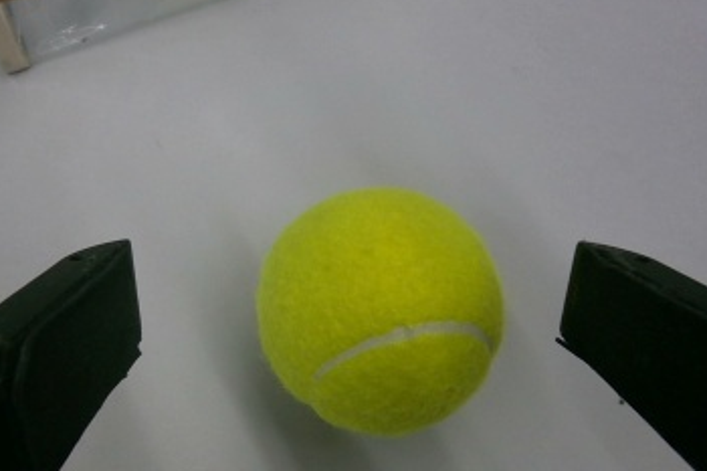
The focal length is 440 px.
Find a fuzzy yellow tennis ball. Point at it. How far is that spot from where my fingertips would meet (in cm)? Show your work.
Where the fingertips would meet: pixel (347, 253), depth ≈ 11.2 cm
Fuzzy yellow tennis ball: pixel (380, 302), depth ≈ 9.2 cm
Forward = object depth - fingertip depth = 9.2 - 11.2 = -2.0 cm
Right of the fingertips ≈ 0.6 cm
Down from the fingertips ≈ 0.9 cm
Distance = √(forward² + right² + down²) = √((-2.0)² + 0.6² + 0.9²) = 2.3 cm
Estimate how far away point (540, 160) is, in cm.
17.9
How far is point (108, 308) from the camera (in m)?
0.074
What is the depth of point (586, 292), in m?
0.084
